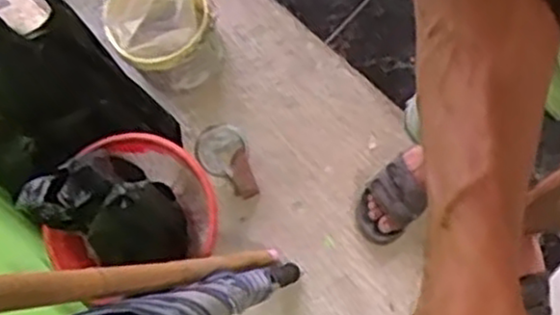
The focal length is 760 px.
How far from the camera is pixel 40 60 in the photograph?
1.250m

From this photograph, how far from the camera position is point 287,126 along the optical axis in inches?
57.06

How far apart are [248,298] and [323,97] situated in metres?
0.508

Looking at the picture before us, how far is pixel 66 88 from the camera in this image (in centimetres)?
130.9

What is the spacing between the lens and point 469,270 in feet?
0.883

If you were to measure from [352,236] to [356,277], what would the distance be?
0.077 m

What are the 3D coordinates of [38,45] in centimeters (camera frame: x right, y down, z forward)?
(-38.1, -17.6, 123.3)

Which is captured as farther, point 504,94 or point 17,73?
point 17,73

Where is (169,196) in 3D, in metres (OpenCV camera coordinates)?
(-0.149, 0.054, 1.039)

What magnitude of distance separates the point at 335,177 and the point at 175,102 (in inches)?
13.05

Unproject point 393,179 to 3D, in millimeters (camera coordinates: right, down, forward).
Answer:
(202, 40, 1337)

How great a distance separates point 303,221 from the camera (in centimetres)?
141.7

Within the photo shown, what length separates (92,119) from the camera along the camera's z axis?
137.0cm

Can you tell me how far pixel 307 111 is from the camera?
144.9 centimetres

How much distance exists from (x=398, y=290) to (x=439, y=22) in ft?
3.549

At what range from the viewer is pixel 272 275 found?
1.210 meters

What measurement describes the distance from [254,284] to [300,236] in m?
0.305

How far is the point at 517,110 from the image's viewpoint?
1.027 ft

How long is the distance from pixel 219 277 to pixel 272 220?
15.47 inches
